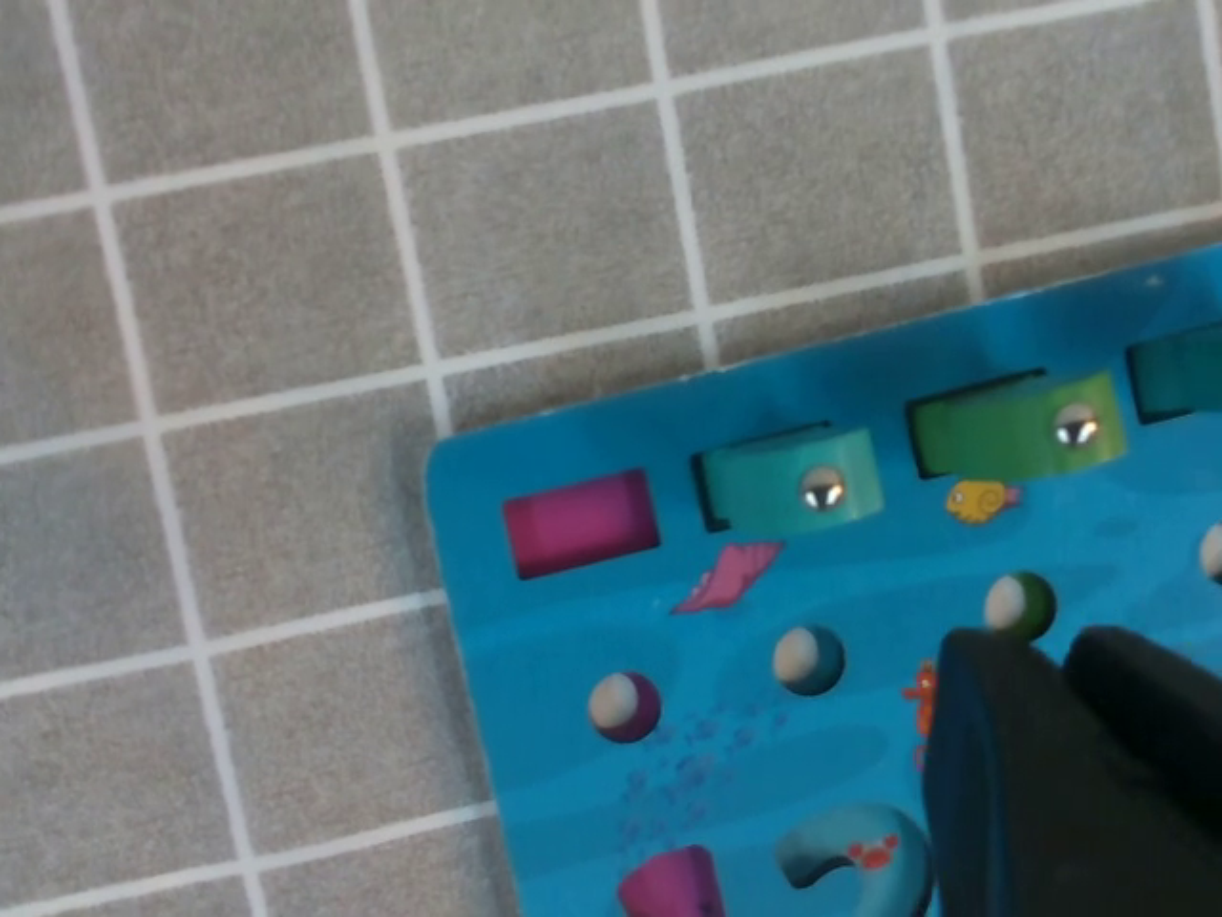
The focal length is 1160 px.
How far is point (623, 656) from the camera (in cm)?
20.2
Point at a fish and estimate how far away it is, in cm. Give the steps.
Location: (974, 501)
Opposite edges: (948, 500), (1016, 505)
Size in the image = √((1016 − 948)² + (505 − 500)²) = 68 px
Real size ≈ 1.2 cm
Distance from the camera = focal length × real size ÷ size in the image = 1160 × 1.2 ÷ 68 = 20.5 cm
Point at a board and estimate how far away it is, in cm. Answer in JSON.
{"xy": [745, 753], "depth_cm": 20.5}
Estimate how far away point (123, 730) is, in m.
0.205
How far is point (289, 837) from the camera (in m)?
0.207
